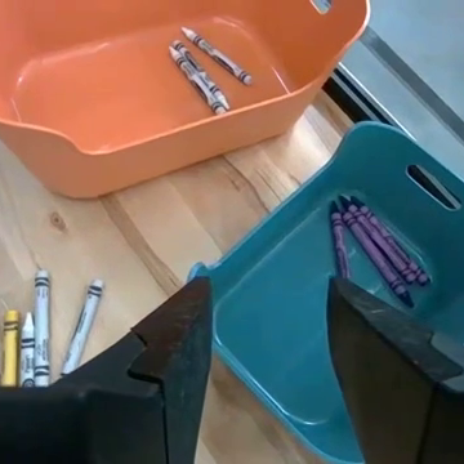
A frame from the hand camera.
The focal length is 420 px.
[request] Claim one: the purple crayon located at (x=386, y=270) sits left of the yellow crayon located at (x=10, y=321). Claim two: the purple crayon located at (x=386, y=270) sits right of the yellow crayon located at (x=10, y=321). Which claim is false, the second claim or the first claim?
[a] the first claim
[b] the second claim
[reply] a
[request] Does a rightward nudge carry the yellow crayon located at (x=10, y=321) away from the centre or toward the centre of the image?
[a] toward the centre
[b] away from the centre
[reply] a
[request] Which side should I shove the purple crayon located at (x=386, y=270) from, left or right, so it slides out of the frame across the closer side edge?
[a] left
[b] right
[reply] a
